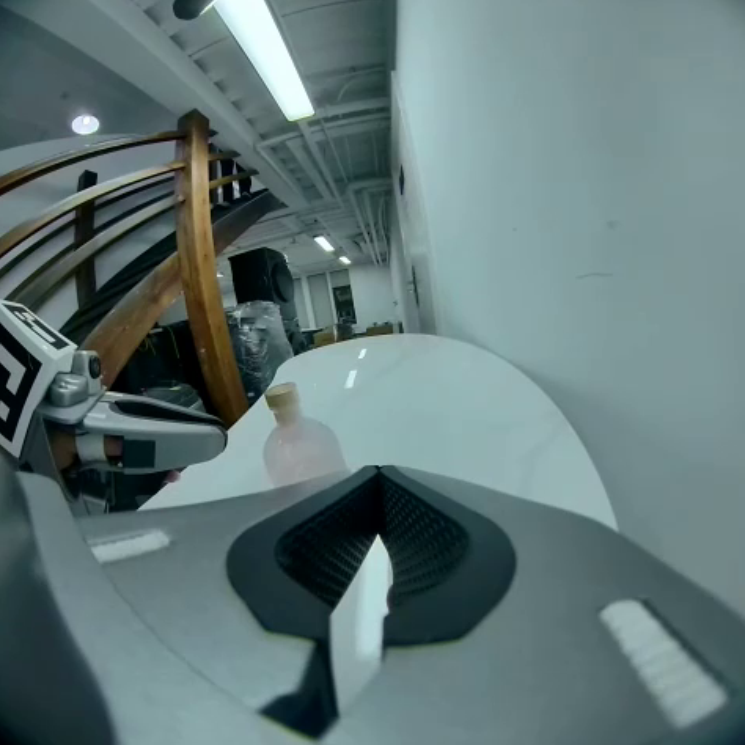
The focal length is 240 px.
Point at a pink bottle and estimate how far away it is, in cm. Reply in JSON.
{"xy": [294, 440], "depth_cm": 19.4}
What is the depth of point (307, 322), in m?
4.05
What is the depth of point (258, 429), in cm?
34.7
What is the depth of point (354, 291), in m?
3.99
